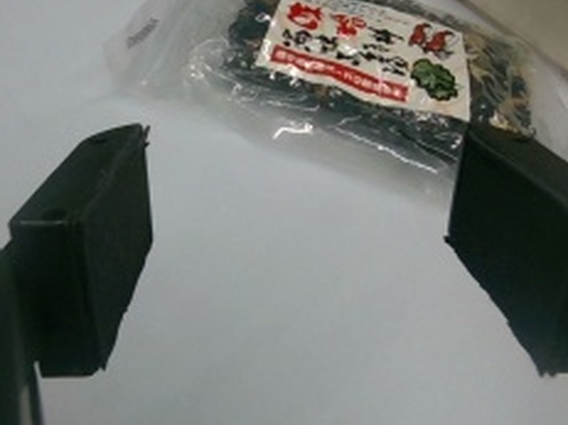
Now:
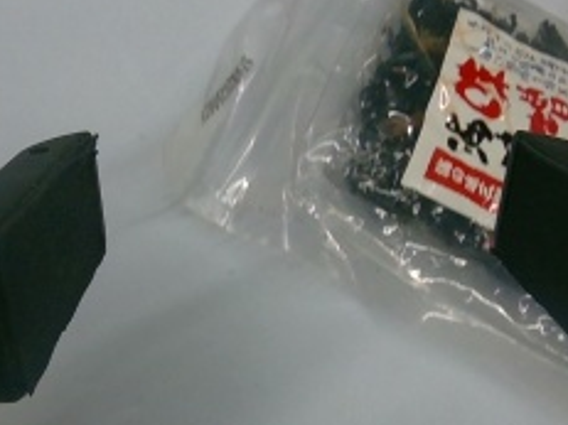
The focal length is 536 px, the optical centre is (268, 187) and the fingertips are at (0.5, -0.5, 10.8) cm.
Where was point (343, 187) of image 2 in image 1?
[220, 71]
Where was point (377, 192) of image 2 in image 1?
[242, 71]
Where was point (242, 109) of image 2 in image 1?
[153, 43]
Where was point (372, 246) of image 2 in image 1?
[243, 100]
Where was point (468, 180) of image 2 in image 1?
[297, 59]
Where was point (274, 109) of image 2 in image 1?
[173, 39]
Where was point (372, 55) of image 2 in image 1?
[235, 7]
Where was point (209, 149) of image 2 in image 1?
[135, 61]
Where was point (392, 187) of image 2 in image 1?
[251, 69]
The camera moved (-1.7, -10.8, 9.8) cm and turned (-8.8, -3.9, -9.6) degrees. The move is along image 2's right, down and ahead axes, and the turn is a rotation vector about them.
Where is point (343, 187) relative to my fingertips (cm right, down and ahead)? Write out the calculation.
Same point in image 1: (220, 71)
Lens distortion: small
Without the rotation = (220, 71) rotated by (8.8, 3.9, 9.6) degrees = (283, -22)
Shift in y = -22 - 187 = -209 px
Pixels from centre = -22 - 187 = -209 px
Depth = (focal length * move down - pixels from centre * move ahead) / shift = (536 * (-10.8) - (-209) * 9.8) / (-209) = (-5788.8 - (-2048.2)) / (-209) = -3740.6 / (-209) = 17.9 cm
Right of the camera = (x - centre x) * depth / focal length = (343 - 268) * 17.9 / 536 = 2.5 cm
Down from the camera = (y - centre y) * depth / focal length = (187 - 187) * 17.9 / 536 = 0.0 cm
From the fingertips = (right, down, depth) - fingertips = (2.5, 0.0, 17.9) - (0.5, -0.5, 10.8) = (2.0, 0.5, 7.1) cm
Between the fingers? no
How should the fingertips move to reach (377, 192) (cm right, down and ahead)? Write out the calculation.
Same point in image 1: (242, 71)
Lens distortion: small
Without the rotation = (242, 71) rotated by (8.8, 3.9, 9.6) degrees = (306, -18)
Shift in y = -18 - 192 = -210 px
Pixels from centre = -18 - 187 = -205 px
Depth = (focal length * move down - pixels from centre * move ahead) / shift = (536 * (-10.8) - (-205) * 9.8) / (-210) = (-5788.8 - (-2009)) / (-210) = -3779.8 / (-210) = 18.0 cm
Right of the camera = (x - centre x) * depth / focal length = (377 - 268) * 18.0 / 536 = 3.7 cm
Down from the camera = (y - centre y) * depth / focal length = (192 - 187) * 18.0 / 536 = 0.2 cm
From the fingertips = (right, down, depth) - fingertips = (3.7, 0.2, 18.0) - (0.5, -0.5, 10.8) = (3.2, 0.7, 7.2) cm
Between the fingers? no
